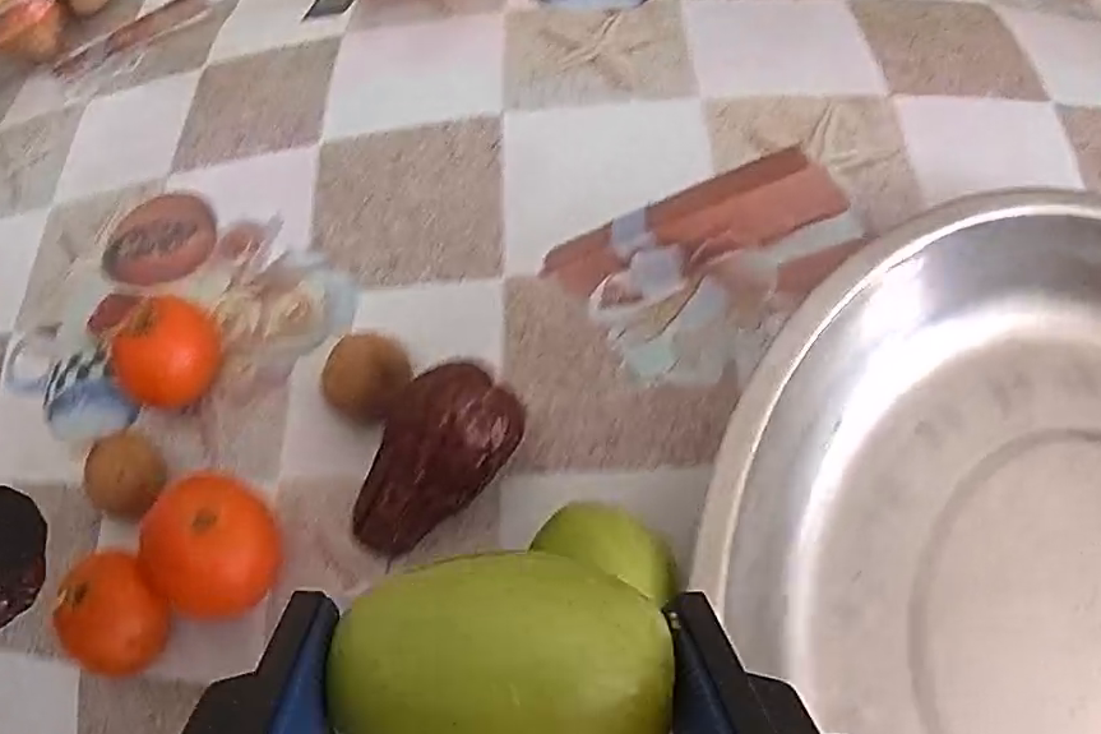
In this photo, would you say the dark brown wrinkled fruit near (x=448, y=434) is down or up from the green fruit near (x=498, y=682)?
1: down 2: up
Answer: 2
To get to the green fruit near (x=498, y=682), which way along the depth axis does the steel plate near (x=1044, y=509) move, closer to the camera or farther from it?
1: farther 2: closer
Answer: 2
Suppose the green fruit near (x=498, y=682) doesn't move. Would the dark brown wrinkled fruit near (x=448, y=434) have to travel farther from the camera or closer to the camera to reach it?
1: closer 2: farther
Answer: 1
